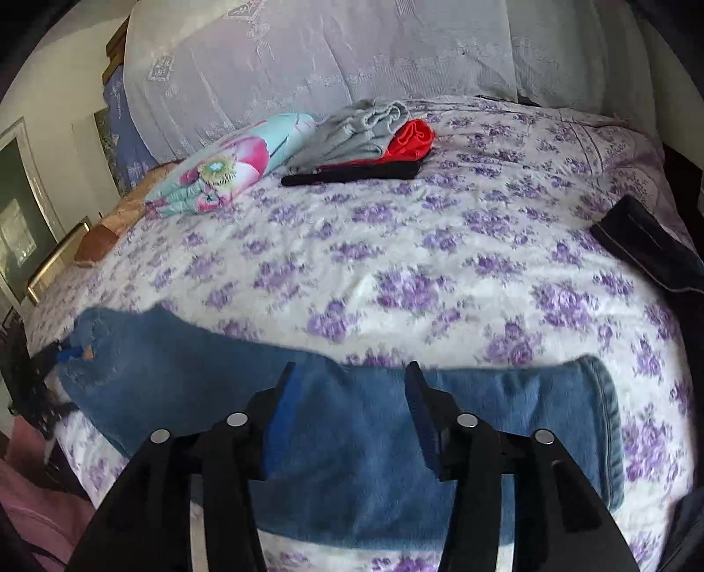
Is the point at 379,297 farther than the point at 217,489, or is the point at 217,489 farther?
the point at 379,297

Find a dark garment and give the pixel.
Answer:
(647, 251)

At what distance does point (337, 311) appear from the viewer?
25.3 centimetres

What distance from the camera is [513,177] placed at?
0.395m

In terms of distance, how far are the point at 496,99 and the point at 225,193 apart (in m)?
0.667

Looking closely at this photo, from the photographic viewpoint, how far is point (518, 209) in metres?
0.333

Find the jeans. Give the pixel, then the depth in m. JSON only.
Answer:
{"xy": [396, 440], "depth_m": 0.153}

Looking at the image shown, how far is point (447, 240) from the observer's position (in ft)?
0.996

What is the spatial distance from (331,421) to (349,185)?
1.368 ft

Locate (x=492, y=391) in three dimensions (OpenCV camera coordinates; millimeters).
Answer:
(96, 62, 162)

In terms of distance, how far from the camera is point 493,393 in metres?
0.161

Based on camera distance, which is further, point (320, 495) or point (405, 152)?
point (405, 152)

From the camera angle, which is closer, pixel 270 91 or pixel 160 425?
pixel 160 425

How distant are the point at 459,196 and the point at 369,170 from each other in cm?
18.1

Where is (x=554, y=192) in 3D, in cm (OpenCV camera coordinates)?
(35.6, -19.0, 35.2)

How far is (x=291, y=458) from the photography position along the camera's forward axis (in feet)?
0.501

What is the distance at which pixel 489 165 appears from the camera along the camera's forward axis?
16.84 inches

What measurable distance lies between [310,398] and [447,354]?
0.110m

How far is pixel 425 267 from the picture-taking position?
0.277m
